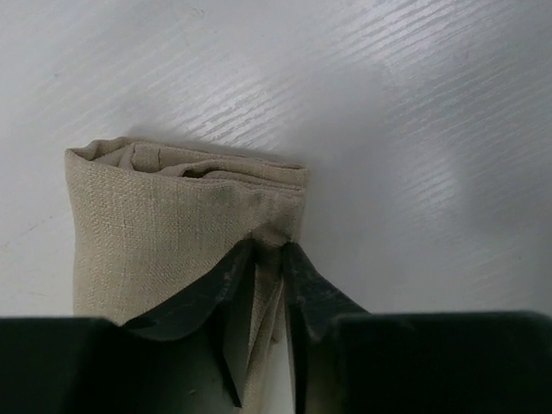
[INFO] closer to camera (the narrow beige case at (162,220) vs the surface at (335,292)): The surface at (335,292)
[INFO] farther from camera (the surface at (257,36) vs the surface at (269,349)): The surface at (269,349)
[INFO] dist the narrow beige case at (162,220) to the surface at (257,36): 7.4 cm
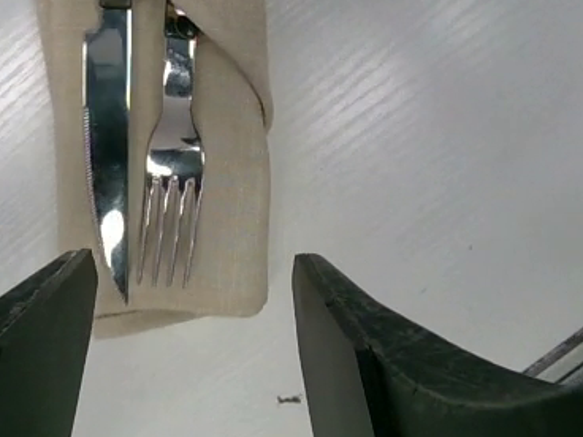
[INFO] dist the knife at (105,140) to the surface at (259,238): 7.5 cm
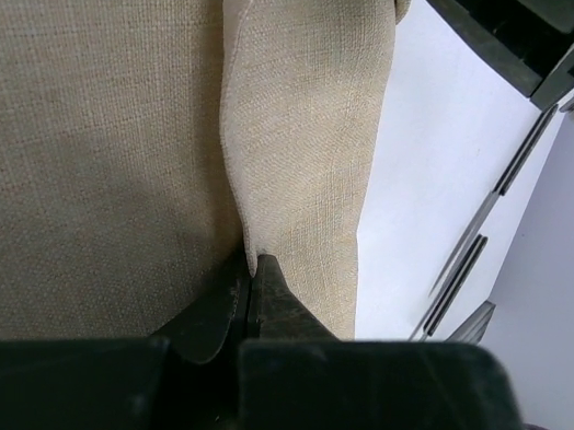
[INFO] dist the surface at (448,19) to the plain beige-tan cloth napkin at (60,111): 8.6 cm
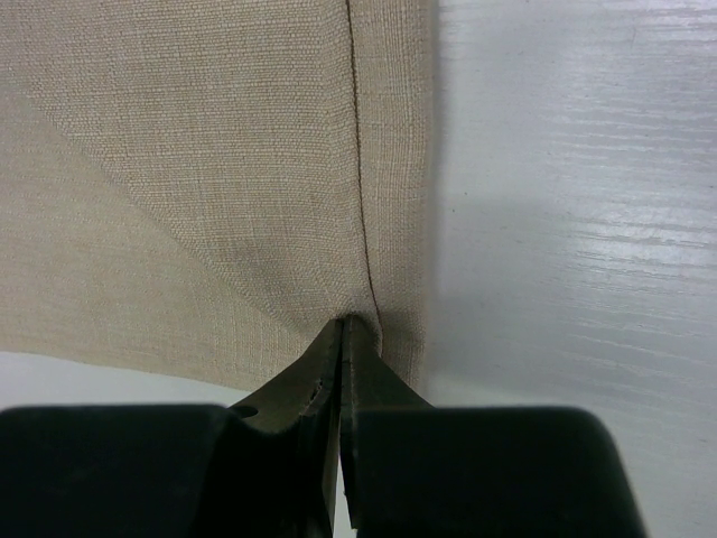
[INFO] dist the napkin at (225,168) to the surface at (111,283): 7.5 cm
